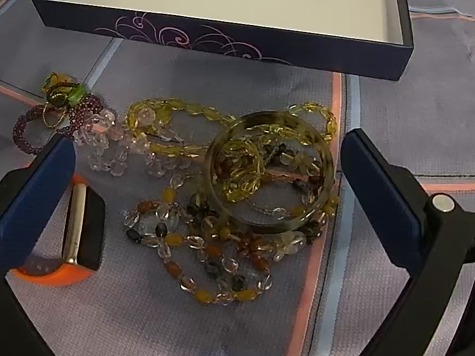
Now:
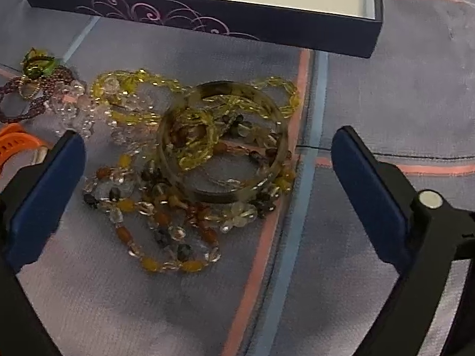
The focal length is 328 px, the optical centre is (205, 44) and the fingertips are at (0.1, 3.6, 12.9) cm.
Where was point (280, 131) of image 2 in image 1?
[325, 160]
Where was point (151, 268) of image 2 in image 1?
[204, 300]
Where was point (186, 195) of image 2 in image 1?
[237, 227]
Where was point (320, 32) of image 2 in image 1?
[353, 58]
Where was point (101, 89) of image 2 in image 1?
[136, 120]
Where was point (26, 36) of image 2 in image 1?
[42, 57]
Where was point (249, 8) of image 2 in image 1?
[281, 34]
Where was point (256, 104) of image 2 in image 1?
[297, 132]
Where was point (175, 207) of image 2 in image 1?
[227, 239]
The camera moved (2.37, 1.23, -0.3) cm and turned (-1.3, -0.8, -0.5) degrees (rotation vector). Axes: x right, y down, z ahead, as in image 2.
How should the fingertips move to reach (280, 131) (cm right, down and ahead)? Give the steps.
Same point in image 1: (325, 160)
Lens distortion: too large to triangulate
Depth: about 14.5 cm
Right of the camera: about 3.4 cm
Down from the camera: about 4.0 cm
From the fingertips = (right, down, depth) - fingertips = (3.4, 4.0, 14.5) - (0.1, 3.6, 12.9) = (3.3, 0.4, 1.6) cm
Between the fingers? maybe
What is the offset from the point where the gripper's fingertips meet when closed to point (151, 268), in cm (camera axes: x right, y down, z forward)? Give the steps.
Same point in image 1: (204, 300)
Lens distortion: too large to triangulate
Depth: about 11.6 cm
Right of the camera: about -2.3 cm
Down from the camera: about 9.6 cm
From the fingertips = (right, down, depth) - fingertips = (-2.3, 9.6, 11.6) - (0.1, 3.6, 12.9) = (-2.4, 6.0, -1.3) cm
Between the fingers? no
